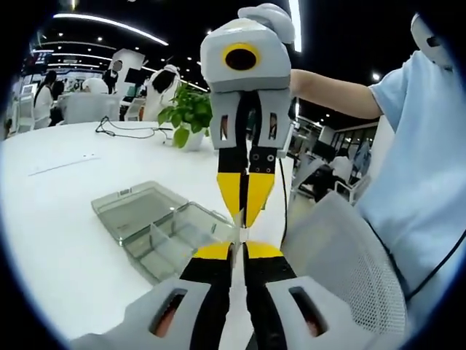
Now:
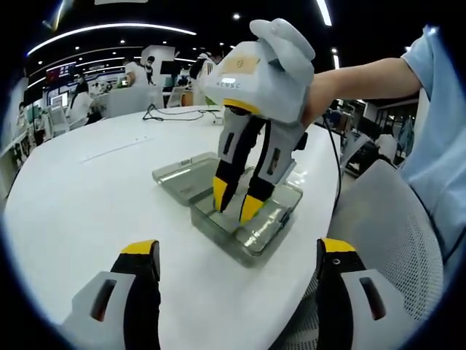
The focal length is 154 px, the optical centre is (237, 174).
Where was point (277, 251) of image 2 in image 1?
hidden
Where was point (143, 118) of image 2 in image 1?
[96, 130]
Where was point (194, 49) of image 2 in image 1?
[162, 60]
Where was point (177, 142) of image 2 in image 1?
[123, 164]
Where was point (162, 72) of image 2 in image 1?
[126, 80]
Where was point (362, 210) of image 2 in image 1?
[313, 244]
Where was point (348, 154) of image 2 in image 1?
[301, 177]
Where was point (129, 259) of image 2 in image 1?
on the gripper
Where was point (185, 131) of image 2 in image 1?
[133, 151]
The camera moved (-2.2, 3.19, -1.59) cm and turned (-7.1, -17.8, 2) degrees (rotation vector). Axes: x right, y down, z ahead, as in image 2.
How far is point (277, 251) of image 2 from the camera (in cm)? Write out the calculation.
Same point in image 1: hidden, so can't triangulate
Estimated depth ≈ 19.8 cm
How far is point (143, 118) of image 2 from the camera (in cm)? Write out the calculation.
Same point in image 1: (96, 130)
Lens distortion: too large to triangulate
Estimated depth ≈ 67.5 cm
